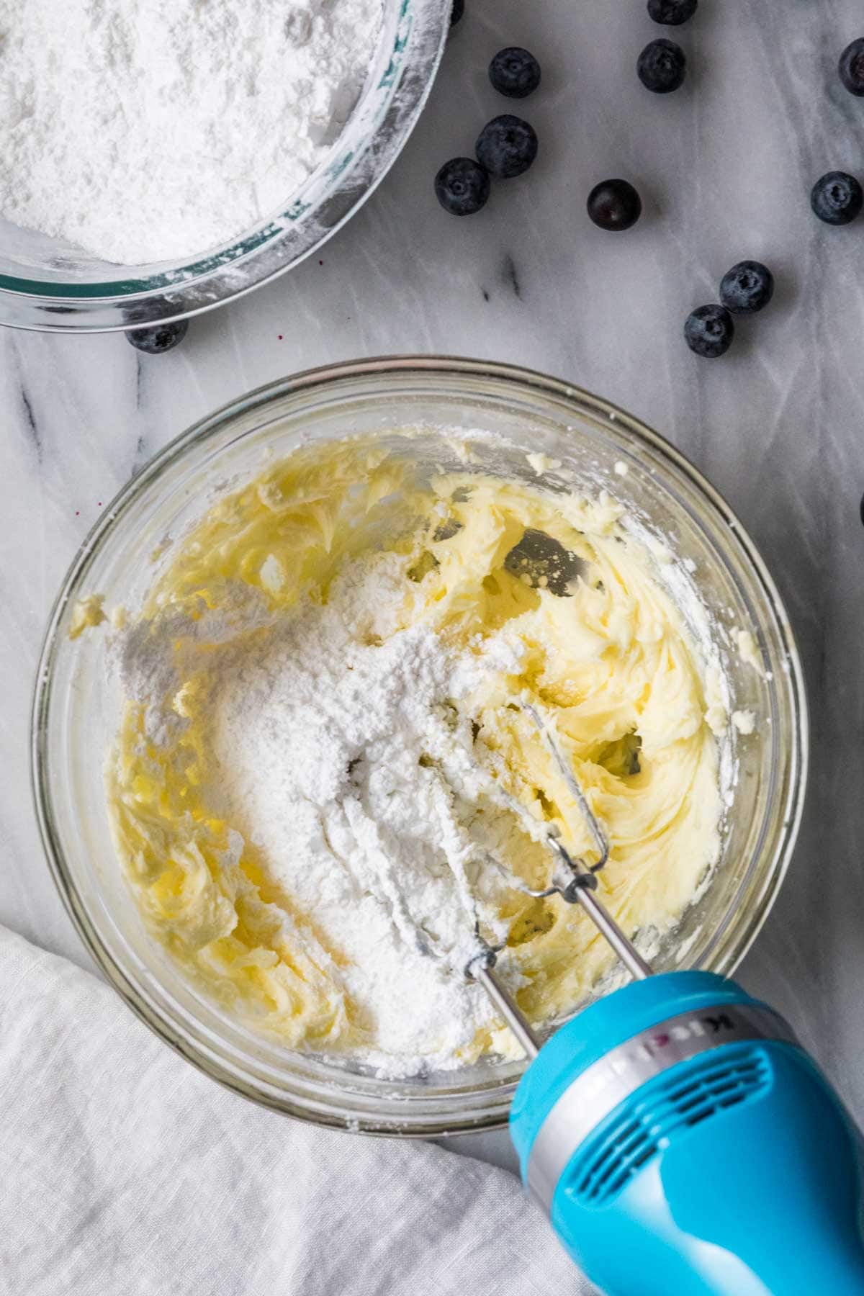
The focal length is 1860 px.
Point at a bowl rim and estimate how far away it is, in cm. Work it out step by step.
Pixel: (205, 433)
Edges: (101, 971), (658, 433)
Span in pixels = √((658 - 101)² + (971 - 433)²) = 774 px
Actual span ≈ 22.4 cm
Distance from the camera = focal length × actual span / span in pixels = 1860 × 22.4 / 774 = 53.8 cm
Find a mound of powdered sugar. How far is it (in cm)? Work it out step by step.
Pixel: (356, 796)
Edges: (286, 617), (457, 1064)
Span in pixels = √((457 - 286)² + (1064 - 617)²) = 479 px
Actual span ≈ 14.8 cm
Distance from the camera = focal length × actual span / span in pixels = 1860 × 14.8 / 479 = 57.5 cm
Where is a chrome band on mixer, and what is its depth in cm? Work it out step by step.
Pixel: (633, 1075)
Edges: (528, 1171), (771, 1010)
Span in pixels = √((771 - 528)² + (1171 - 1010)²) = 291 px
Actual span ≈ 7.1 cm
Distance from the camera = focal length × actual span / span in pixels = 1860 × 7.1 / 291 = 45.4 cm
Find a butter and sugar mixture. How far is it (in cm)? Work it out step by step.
Pixel: (403, 752)
Edges: (191, 975), (621, 513)
Span in pixels = √((621 - 191)² + (975 - 513)²) = 631 px
Actual span ≈ 19.5 cm
Distance from the camera = focal length × actual span / span in pixels = 1860 × 19.5 / 631 = 57.5 cm
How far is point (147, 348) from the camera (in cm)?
59.8
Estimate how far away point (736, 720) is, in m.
0.558
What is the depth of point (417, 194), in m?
0.594
